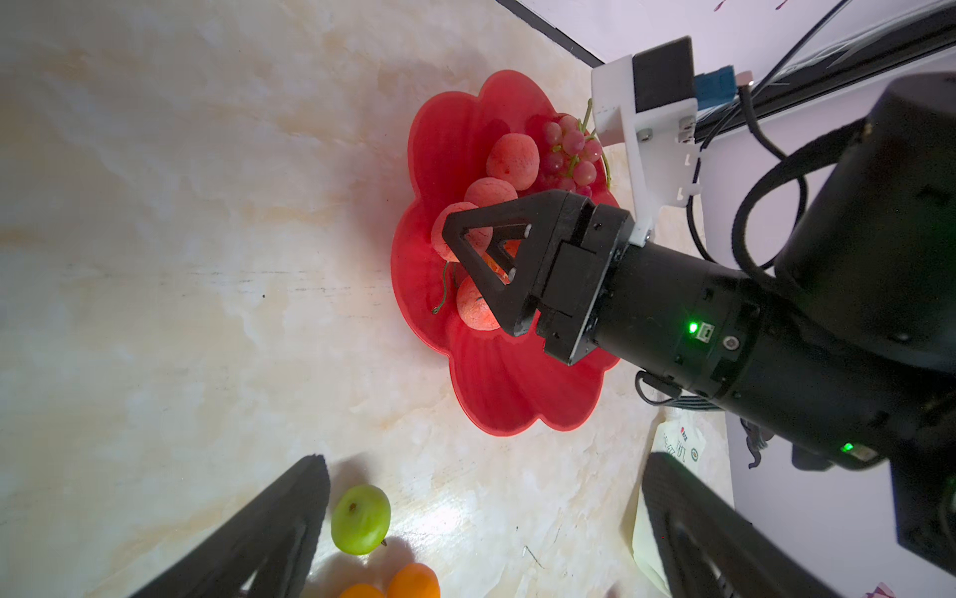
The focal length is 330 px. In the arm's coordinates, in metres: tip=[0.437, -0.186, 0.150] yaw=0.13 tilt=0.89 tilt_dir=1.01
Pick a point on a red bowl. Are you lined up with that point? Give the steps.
Red bowl: pixel (516, 387)
Where the gripper would land if it went straight down: (337, 410)
Offset right in the picture ≈ 0.121 m
Offset up in the picture ≈ 0.006 m
Picture right, in the arm's axes = (cos(yaw), sin(yaw)) = (cos(0.13), sin(0.13)) = (0.992, 0.130)
Picture up, in the arm's axes = (-sin(yaw), cos(yaw)) = (-0.130, 0.992)
Move = offset right · picture right + offset up · picture up = 0.121 · (0.992, 0.130) + 0.006 · (-0.130, 0.992) = (0.119, 0.022) m
Goal = tip + move = (0.437, -0.186) + (0.119, 0.022) = (0.556, -0.164) m
Distance to move = √(0.119² + 0.022²) = 0.121 m
Lined up (within 0.02 m)? 0.121 ≥ 0.02, so no
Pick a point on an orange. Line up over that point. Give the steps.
Orange: pixel (416, 580)
Where the gripper would land if it went straight down: (337, 410)
Offset right in the picture ≈ 0.046 m
Offset up in the picture ≈ -0.093 m
Picture right, in the arm's axes = (cos(yaw), sin(yaw)) = (cos(0.13), sin(0.13)) = (0.992, 0.130)
Picture up, in the arm's axes = (-sin(yaw), cos(yaw)) = (-0.130, 0.992)
Move = offset right · picture right + offset up · picture up = 0.046 · (0.992, 0.130) + (-0.093) · (-0.130, 0.992) = (0.058, -0.086) m
Goal = tip + move = (0.437, -0.186) + (0.058, -0.086) = (0.495, -0.272) m
Distance to move = √(0.058² + (-0.086)²) = 0.104 m
Lined up already (within 0.02 m)? 0.104 ≥ 0.02, so no
